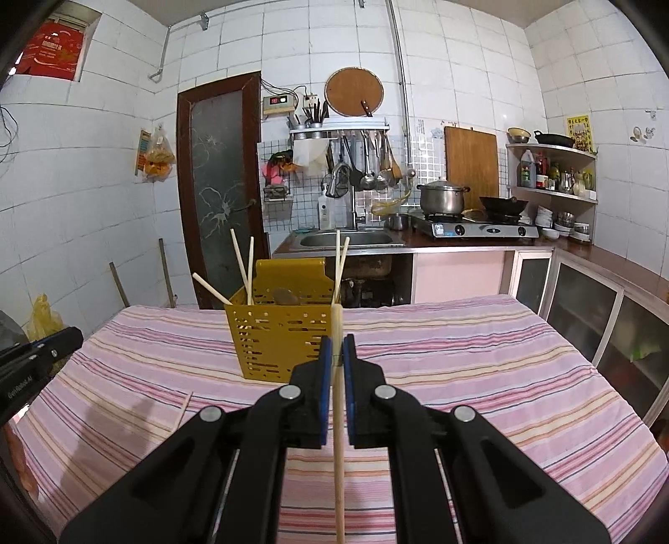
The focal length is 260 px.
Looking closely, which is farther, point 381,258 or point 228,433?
point 381,258

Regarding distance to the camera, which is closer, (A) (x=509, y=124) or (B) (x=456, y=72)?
(B) (x=456, y=72)

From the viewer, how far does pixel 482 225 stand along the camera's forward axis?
1.127 m

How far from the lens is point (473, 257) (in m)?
1.150

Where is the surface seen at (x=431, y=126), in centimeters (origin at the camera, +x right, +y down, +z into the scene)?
(63.3, -97.5, 140.8)

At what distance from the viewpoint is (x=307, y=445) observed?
0.219 feet

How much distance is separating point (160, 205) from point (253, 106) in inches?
38.81

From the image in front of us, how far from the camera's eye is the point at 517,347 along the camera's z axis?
356mm

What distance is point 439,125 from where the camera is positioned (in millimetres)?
1402

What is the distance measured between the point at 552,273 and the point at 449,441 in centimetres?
160.3

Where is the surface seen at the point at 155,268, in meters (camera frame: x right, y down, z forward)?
(-1.334, -0.052, 1.572)

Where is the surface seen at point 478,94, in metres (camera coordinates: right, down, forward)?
(1.037, -1.304, 1.302)

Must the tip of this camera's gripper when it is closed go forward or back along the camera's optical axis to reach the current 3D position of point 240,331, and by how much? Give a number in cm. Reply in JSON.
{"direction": "forward", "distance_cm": 20.6}

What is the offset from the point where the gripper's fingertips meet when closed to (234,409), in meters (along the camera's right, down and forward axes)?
(-0.137, 0.145, 0.167)

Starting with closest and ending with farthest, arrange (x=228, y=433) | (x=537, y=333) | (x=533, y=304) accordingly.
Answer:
(x=228, y=433) → (x=537, y=333) → (x=533, y=304)

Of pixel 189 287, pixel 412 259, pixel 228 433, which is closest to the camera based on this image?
pixel 228 433

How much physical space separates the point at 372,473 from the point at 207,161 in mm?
1860

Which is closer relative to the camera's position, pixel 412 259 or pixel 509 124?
pixel 412 259

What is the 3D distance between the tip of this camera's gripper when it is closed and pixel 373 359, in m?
0.289

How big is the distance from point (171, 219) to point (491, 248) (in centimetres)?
205.2

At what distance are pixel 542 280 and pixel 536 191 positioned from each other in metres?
0.645

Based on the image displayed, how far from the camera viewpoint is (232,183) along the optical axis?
1.547 metres

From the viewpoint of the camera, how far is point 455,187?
1.146 m

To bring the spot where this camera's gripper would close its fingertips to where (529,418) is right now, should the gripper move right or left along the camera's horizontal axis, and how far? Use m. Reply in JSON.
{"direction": "right", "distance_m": 0.245}

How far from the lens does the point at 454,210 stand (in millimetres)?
1188

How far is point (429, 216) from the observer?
4.164ft

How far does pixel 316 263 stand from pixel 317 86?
1.515 metres
